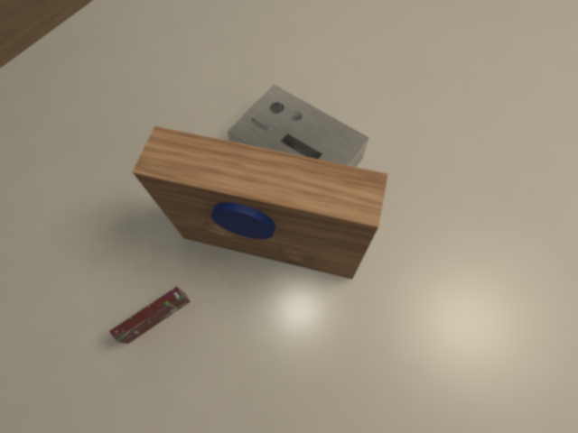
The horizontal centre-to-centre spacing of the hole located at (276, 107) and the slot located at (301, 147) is 6cm.
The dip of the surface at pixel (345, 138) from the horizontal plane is 0 deg.
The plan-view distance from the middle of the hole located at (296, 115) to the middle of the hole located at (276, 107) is 2cm.
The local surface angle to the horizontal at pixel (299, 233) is 90 deg.
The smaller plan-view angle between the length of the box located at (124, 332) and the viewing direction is 57 deg.
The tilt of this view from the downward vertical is 24 deg.
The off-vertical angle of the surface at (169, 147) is 90 deg.
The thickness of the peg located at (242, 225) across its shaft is 5cm.
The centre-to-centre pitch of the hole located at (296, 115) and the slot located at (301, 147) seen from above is 4cm.
